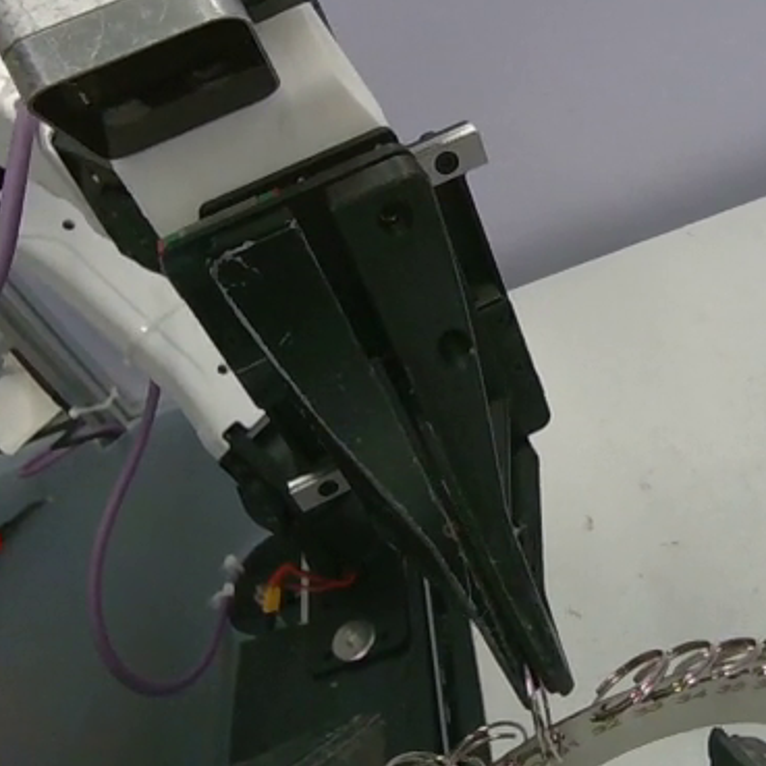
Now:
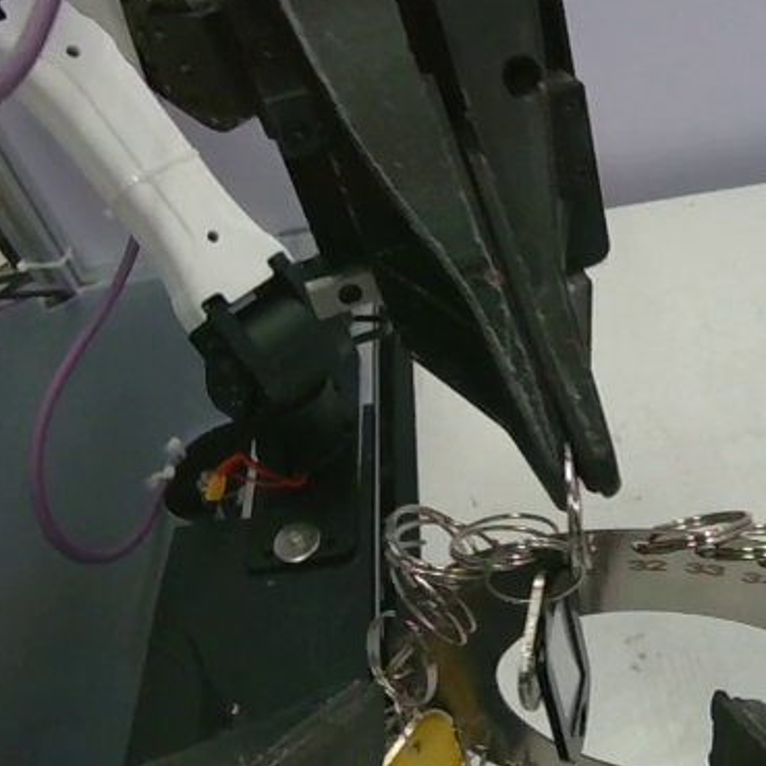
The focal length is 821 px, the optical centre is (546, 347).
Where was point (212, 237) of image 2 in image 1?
[222, 370]
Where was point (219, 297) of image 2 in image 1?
[237, 425]
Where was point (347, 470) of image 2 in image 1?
[392, 561]
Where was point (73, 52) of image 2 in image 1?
[69, 226]
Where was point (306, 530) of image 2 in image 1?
[361, 627]
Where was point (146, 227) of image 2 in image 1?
[161, 370]
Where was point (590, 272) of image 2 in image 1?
[600, 321]
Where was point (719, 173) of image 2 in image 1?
[713, 196]
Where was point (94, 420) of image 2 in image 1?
[156, 549]
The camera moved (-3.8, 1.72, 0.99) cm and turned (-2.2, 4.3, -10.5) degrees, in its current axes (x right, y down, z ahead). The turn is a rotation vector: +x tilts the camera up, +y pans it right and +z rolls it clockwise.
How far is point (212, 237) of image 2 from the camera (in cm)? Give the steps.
Same point in image 1: (222, 370)
Lens distortion: small
With the camera's turn undone = (222, 370) rotated by (2.2, -4.3, 10.5) degrees = (153, 272)
Disparity in x = 153 - 212 = -59 px
Pixels from centre = 153 - 546 = -393 px
Depth = (focal length * move right - pixels from centre * move ahead) / disparity = (821 * (-3.8) - (-393) * 0.99) / (-59) = (-3119.8 - (-389.07)) / (-59) = -2730.73 / (-59) = 46.3 cm
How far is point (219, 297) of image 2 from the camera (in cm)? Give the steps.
Same point in image 1: (237, 425)
Lens distortion: small
With the camera's turn undone = (237, 425) rotated by (2.2, -4.3, 10.5) degrees = (159, 330)
Disparity in x = 159 - 219 = -60 px
Pixels from centre = 159 - 546 = -387 px
Depth = (focal length * move right - pixels from centre * move ahead) / disparity = (821 * (-3.8) - (-387) * 0.99) / (-60) = (-3119.8 - (-383.13)) / (-60) = -2736.67 / (-60) = 45.6 cm
